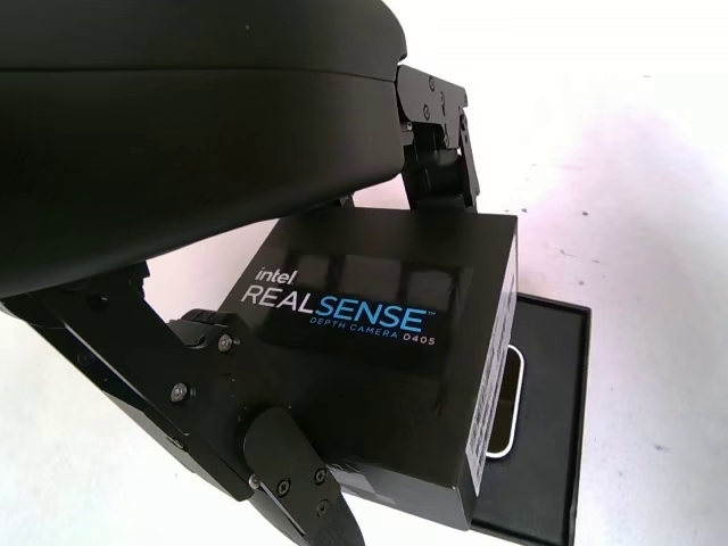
Looking at this photo, what's the depth of the surface at (76, 456)? [millimetres] Leave out the unit.
=> 216
What is the depth value of the surface at (34, 493)? [millimetres] Leave out the unit.
=> 210
Has the surface at (687, 255) got more than 96 mm of space between it and the camera? Return a boolean.
=> True
Which is farther from the spot the photo was taken from, the surface at (673, 407) or the surface at (638, 116)?
=> surface at (638, 116)
The surface at (160, 495) to the surface at (34, 493), how far? [millimetres] Leave out the unit.
=> 63
How far off is the surface at (160, 495) from whoever took this picture? [millimetres] Leave out the unit.
=> 203
How far does the camera sit from the surface at (135, 465)? [millimetres] Leave out the unit.
=> 211
Distance, the surface at (76, 456) to the surface at (673, 407)? [millimetres] Leave out the unit.
=> 280
